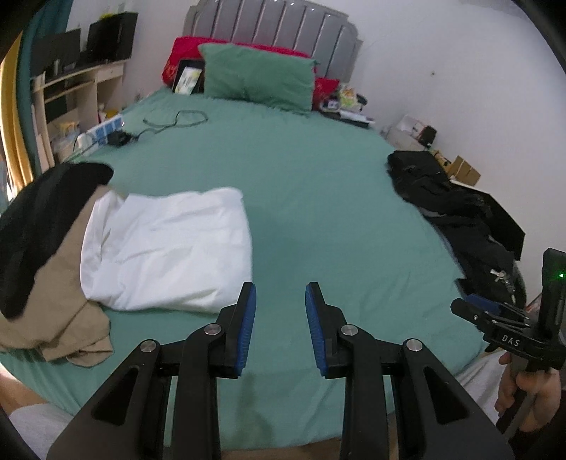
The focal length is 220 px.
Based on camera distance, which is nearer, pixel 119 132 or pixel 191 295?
pixel 191 295

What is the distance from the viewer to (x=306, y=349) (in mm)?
248

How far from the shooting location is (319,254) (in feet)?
1.215

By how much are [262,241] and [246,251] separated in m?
0.073

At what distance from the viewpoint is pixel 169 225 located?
27.5cm

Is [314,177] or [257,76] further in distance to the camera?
[257,76]

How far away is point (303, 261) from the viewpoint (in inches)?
13.91

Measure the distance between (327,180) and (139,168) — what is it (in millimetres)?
482

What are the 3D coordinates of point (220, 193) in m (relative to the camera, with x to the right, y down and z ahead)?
(-0.094, -0.058, 0.329)

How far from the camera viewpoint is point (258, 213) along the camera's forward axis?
407mm

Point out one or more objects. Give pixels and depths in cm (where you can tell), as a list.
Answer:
- tan garment (53, 311)
- green pillow (258, 78): 92.6 cm
- folded white garment (166, 248): 25.6 cm
- green bed (318, 198): 49.4 cm
- cable (174, 124)

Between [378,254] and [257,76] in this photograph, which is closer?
[378,254]

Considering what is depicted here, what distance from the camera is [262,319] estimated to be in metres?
0.266

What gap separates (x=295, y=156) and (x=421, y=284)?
1.595 ft

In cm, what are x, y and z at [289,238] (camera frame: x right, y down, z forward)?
(1.5, 1.3, 38.2)

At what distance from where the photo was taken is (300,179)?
53.3 cm

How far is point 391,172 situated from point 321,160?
1.012 ft

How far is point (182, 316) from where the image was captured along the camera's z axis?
0.238 meters
